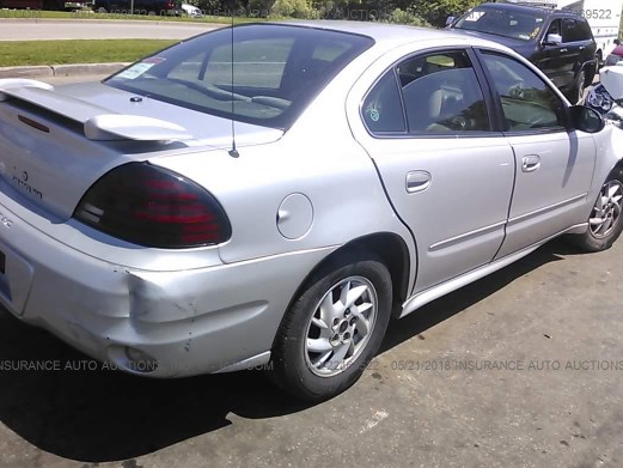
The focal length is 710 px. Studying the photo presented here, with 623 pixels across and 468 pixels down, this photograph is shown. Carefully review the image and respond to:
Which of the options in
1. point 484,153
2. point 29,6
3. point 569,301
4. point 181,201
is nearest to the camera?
point 181,201

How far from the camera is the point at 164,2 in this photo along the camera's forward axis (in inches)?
1551

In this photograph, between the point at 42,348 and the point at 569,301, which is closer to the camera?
the point at 42,348

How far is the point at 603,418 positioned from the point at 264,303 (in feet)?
5.75

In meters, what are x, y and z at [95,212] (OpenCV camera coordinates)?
(-0.81, -0.08, 2.62)

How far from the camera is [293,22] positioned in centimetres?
397

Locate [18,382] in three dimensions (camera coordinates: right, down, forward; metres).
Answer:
(-1.31, 0.66, 3.15)

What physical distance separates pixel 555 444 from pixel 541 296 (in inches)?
65.8

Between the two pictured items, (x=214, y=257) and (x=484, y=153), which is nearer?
(x=214, y=257)

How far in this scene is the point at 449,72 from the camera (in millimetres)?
3785

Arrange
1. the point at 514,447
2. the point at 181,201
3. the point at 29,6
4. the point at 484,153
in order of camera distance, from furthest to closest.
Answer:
the point at 29,6 > the point at 484,153 > the point at 514,447 > the point at 181,201

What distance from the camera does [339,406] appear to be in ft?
10.6

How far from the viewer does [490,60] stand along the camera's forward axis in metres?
4.06

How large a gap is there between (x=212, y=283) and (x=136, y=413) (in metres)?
0.87

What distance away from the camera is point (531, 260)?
17.3 ft

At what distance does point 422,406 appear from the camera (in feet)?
10.7

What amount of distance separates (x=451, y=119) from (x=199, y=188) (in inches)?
66.8

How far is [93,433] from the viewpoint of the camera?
9.37 feet

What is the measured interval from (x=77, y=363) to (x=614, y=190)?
4.01 m

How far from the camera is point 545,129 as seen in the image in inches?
171

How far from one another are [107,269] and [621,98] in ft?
24.3

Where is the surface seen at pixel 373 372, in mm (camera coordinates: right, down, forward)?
(308, 689, 3533)

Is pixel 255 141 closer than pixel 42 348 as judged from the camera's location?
Yes
